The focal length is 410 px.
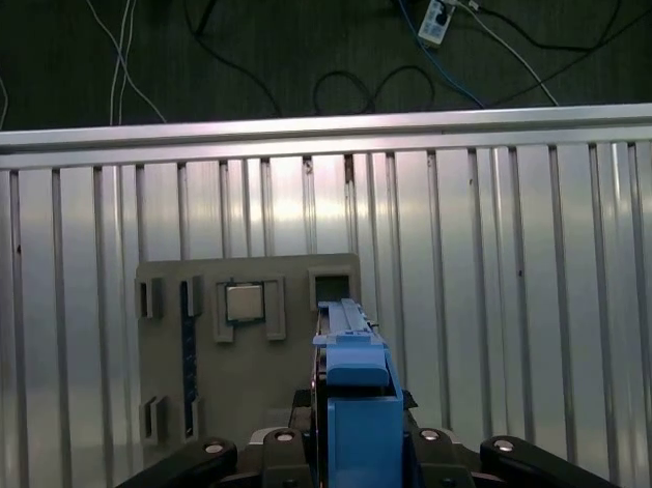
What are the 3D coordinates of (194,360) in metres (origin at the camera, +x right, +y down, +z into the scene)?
(-0.120, 0.106, 0.372)

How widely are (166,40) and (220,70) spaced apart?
19.2cm

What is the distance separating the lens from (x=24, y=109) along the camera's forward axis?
48.71 inches

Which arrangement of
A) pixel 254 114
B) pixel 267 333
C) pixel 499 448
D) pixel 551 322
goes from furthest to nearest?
pixel 254 114 > pixel 551 322 > pixel 267 333 > pixel 499 448

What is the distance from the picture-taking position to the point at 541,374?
39.1 centimetres

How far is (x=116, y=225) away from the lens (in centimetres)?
38.8

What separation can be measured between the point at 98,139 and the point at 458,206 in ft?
1.146

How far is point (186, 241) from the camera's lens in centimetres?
39.2

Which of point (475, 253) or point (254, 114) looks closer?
point (475, 253)

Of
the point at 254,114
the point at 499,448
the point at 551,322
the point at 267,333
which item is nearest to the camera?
the point at 499,448

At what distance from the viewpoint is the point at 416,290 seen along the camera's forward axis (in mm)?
393

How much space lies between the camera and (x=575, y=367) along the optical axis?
0.392m

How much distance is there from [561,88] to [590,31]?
0.208 metres

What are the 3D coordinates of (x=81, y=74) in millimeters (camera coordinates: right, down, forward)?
(-747, -519, 1245)

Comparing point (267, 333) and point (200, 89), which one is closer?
point (267, 333)

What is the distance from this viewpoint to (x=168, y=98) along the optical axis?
1.243 metres

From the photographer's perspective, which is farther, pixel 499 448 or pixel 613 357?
pixel 613 357

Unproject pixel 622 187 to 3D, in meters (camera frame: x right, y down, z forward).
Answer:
(0.291, -0.056, 0.402)

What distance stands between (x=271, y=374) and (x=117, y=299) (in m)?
0.162

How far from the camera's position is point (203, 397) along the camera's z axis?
1.224ft

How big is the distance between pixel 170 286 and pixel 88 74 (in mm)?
1185

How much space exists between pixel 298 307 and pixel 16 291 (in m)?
0.270

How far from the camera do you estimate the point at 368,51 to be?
1.254 meters
